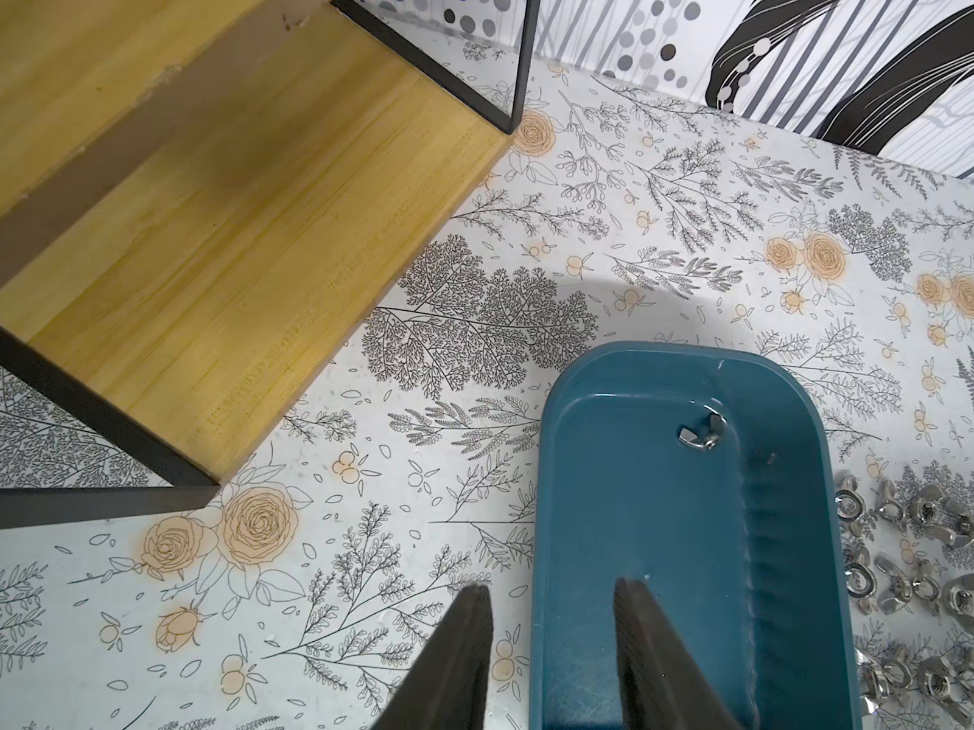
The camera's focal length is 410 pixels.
Does the TCP fall short of the box @ (638, 505) after 2.7 inches along its heading? True or false?
true
Left/right offset of the box @ (638, 505) with respect to the end effector (inches)? Number only. Positive means right.
2.4
